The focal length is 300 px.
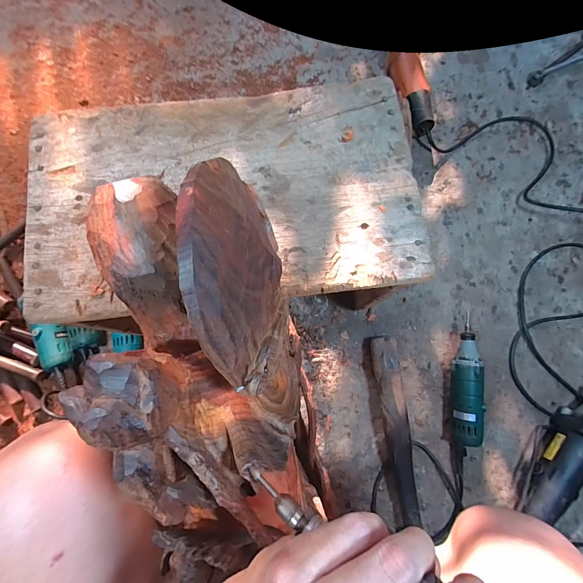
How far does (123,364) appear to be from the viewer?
0.486ft

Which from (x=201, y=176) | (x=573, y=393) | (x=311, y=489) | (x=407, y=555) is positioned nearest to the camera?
(x=407, y=555)

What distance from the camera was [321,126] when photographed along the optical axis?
34.3 centimetres

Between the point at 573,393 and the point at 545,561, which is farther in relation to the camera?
the point at 573,393

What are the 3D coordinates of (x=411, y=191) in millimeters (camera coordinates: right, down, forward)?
(128, -107, 325)

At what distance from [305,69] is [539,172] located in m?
0.56

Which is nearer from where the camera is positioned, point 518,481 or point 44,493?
point 44,493

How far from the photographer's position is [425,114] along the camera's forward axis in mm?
604

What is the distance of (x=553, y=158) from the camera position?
63.1cm

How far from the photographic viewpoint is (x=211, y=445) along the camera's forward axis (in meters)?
0.19

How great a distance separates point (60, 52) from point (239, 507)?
3.326 feet

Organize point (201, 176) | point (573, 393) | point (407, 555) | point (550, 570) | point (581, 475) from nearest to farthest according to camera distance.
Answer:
point (407, 555)
point (201, 176)
point (550, 570)
point (581, 475)
point (573, 393)

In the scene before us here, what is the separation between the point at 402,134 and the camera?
1.106 feet

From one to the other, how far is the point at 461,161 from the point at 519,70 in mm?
253

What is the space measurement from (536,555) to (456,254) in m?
0.52

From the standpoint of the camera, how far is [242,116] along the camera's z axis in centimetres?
34.8

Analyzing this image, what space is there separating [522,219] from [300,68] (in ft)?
1.93

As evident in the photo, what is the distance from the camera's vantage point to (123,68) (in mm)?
714

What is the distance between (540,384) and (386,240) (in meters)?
0.52

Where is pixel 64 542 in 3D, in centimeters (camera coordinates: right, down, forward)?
(-15.7, 17.3, 21.0)

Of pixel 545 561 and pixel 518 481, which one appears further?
pixel 518 481

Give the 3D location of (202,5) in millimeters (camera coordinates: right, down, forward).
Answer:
(-218, -697, 744)

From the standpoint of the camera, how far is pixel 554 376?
0.59 metres
